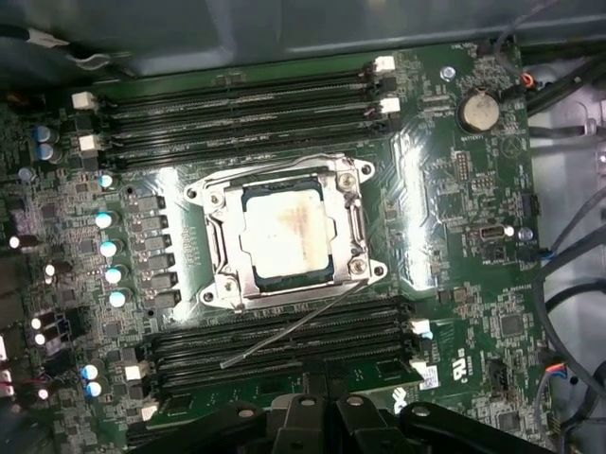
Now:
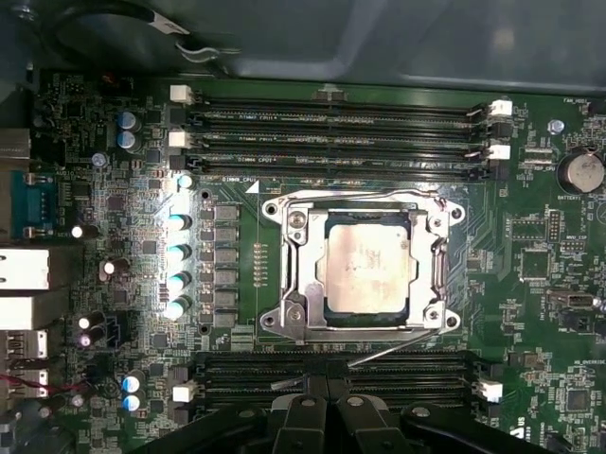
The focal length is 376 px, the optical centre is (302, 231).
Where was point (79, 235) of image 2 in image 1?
[16, 245]
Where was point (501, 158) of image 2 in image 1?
[393, 111]
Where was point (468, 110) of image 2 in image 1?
[358, 71]
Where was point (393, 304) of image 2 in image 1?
[318, 262]
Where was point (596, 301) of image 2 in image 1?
[508, 230]
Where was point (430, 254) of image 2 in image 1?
[345, 211]
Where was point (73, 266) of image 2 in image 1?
[18, 274]
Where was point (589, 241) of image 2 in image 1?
[498, 175]
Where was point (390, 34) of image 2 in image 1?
[251, 13]
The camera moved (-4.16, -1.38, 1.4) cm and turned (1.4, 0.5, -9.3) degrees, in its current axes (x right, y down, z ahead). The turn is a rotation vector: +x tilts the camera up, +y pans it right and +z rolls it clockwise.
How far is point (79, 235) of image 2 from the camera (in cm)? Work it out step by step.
Same point in image 1: (16, 245)
Lens distortion: small
Without the rotation = (16, 245) rotated by (-1.4, -0.5, 9.3) degrees = (12, 207)
Parallax in x = 12 - 79 = -67 px
Pixels from centre = 12 - 302 = -290 px
Depth = (focal length * move right - pixels from centre * move ahead) / parallax = (376 * (-4.16) - (-290) * 1.4) / (-67) = (-1564.16 - (-406)) / (-67) = -1158.16 / (-67) = 17.3 cm
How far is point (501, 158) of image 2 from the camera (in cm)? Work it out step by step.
Same point in image 1: (393, 111)
Lens distortion: small
Without the rotation = (393, 111) rotated by (-1.4, -0.5, 9.3) degrees = (406, 137)
Parallax in x = 406 - 501 = -95 px
Pixels from centre = 406 - 302 = 104 px
Depth = (focal length * move right - pixels from centre * move ahead) / parallax = (376 * (-4.16) - 104 * 1.4) / (-95) = (-1564.16 - 145.6) / (-95) = -1709.76 / (-95) = 18.0 cm
